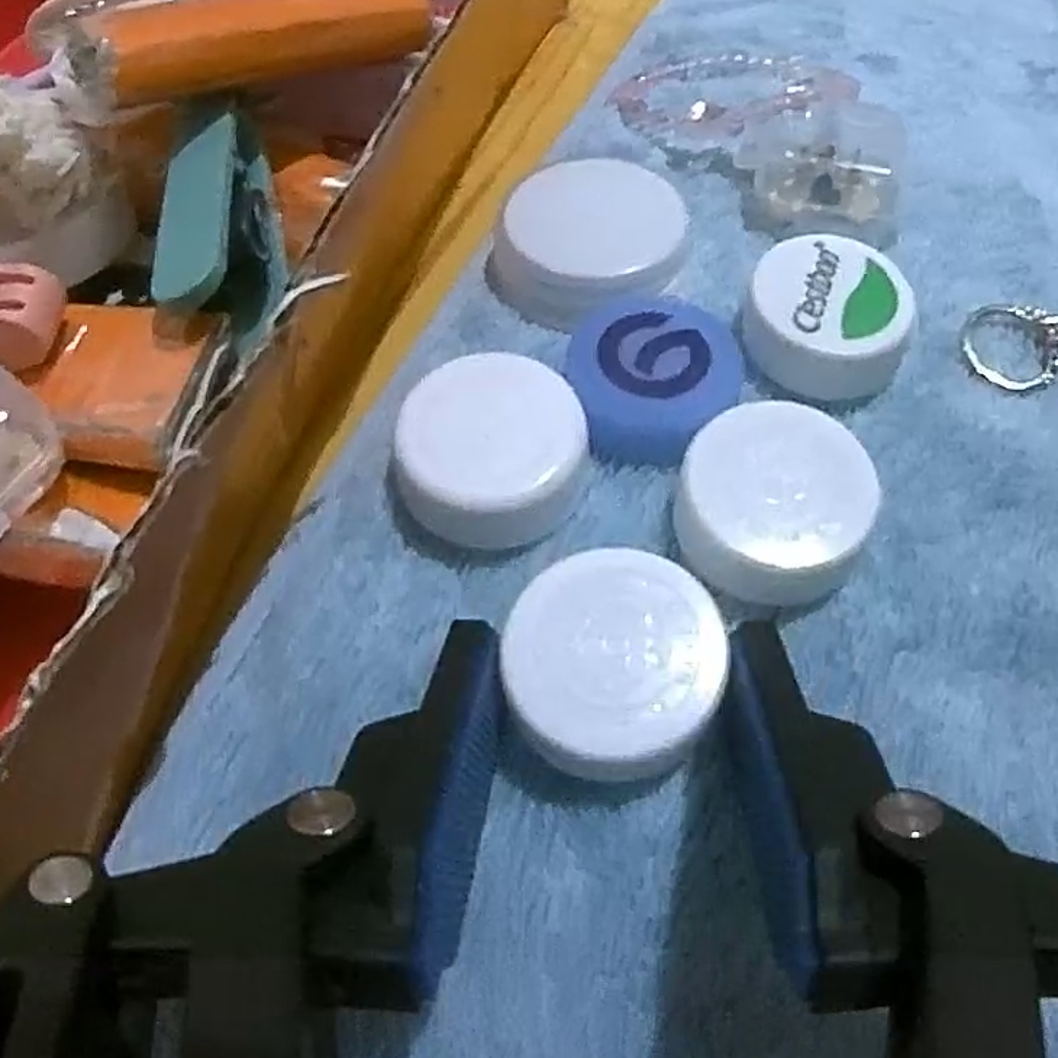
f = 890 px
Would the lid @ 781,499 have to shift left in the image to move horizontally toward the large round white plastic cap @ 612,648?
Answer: Yes.
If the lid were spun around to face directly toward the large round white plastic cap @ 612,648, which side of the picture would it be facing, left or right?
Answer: Left.
